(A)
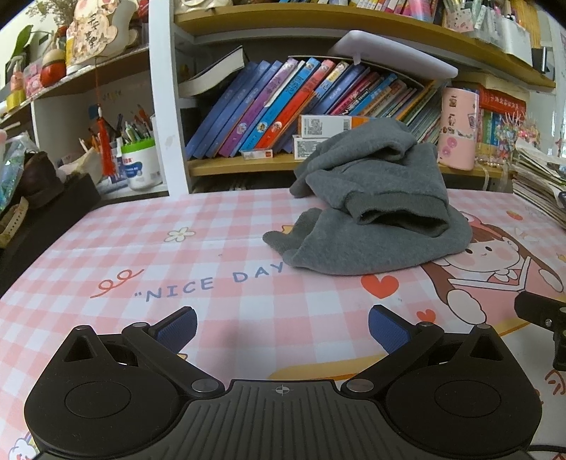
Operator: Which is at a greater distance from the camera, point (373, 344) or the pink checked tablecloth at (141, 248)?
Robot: The pink checked tablecloth at (141, 248).
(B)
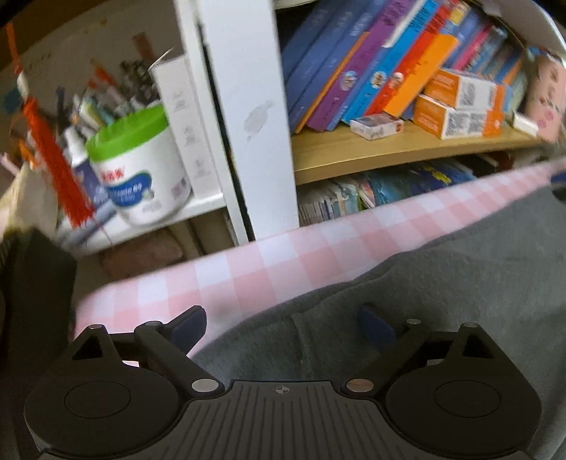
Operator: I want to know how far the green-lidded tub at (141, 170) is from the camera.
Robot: 0.205 meters.
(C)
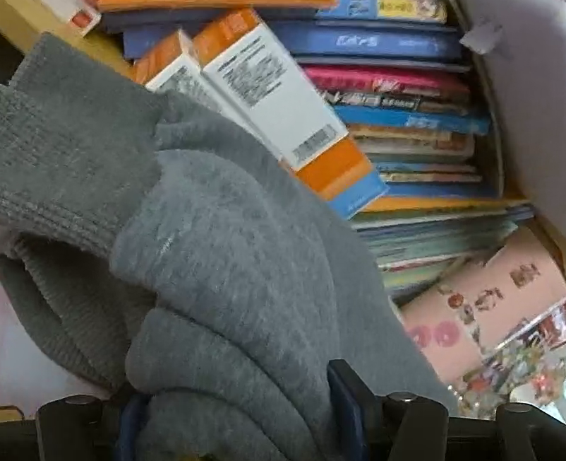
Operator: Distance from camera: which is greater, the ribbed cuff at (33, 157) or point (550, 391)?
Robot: Point (550, 391).
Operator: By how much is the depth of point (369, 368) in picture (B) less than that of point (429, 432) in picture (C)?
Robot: 0.023 meters.
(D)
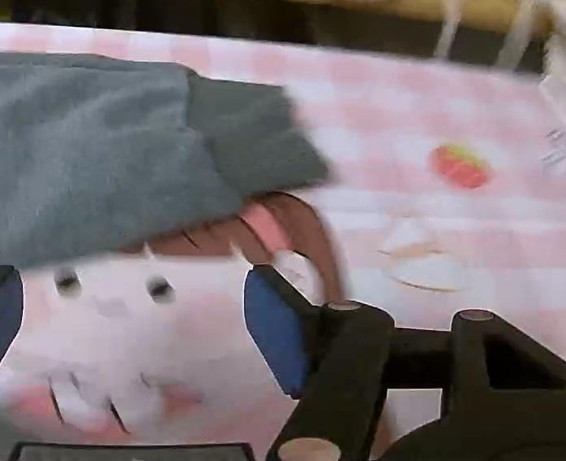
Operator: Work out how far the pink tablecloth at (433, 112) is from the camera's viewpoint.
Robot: 0.385 meters.
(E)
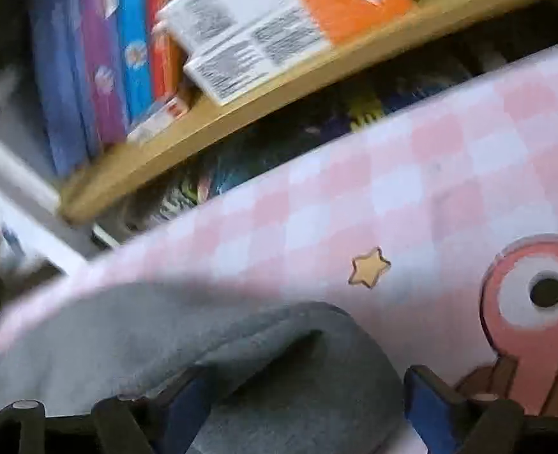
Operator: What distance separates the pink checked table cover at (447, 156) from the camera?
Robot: 0.220 meters.
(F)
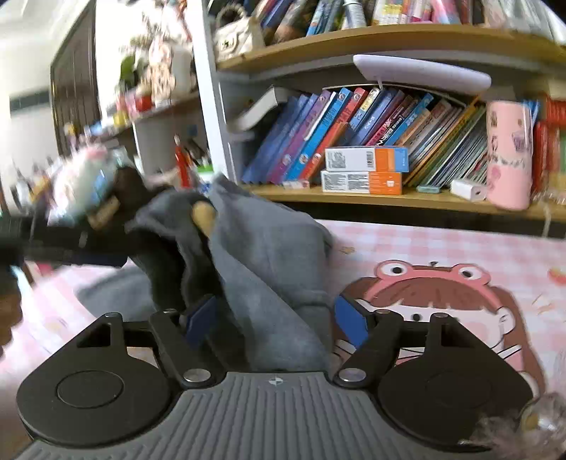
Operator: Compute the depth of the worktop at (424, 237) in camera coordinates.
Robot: 0.343 meters.
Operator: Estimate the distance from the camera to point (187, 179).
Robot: 0.659 meters.
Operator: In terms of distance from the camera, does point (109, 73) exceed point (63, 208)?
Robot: Yep.
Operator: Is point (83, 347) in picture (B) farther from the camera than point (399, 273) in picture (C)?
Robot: Nope.
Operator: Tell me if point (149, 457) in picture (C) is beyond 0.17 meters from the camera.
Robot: Nope.
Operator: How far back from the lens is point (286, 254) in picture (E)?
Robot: 0.248 meters.
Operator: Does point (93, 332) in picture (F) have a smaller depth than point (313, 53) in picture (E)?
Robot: Yep.
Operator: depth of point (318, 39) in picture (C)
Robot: 0.334 meters.
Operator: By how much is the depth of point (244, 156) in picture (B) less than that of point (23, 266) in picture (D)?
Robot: 0.061 meters.
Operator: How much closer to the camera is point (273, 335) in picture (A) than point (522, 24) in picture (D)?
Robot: 0.260 meters.
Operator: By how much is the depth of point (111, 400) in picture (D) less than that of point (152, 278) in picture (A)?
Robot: 0.035 meters.
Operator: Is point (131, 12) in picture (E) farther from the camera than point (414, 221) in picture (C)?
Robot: Nope.
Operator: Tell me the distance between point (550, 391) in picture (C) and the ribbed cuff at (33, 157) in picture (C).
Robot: 0.723 meters.
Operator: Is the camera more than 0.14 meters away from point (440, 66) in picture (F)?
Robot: Yep.
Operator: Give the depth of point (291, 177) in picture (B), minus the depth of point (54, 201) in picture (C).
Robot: 0.066 meters.
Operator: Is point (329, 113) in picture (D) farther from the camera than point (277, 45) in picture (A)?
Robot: Nope.
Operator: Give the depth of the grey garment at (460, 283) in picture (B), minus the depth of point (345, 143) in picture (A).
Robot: -0.182 meters.
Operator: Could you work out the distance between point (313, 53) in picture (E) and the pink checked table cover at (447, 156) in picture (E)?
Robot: 0.114 meters.
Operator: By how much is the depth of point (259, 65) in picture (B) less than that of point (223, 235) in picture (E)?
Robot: 0.168 meters.
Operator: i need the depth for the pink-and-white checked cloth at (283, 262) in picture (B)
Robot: 0.200 meters.
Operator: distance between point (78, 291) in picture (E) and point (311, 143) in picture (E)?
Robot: 0.234 meters.
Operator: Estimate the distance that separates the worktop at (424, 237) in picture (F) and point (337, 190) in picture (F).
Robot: 0.184 meters.
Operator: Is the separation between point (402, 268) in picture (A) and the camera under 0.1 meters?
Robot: Nope.
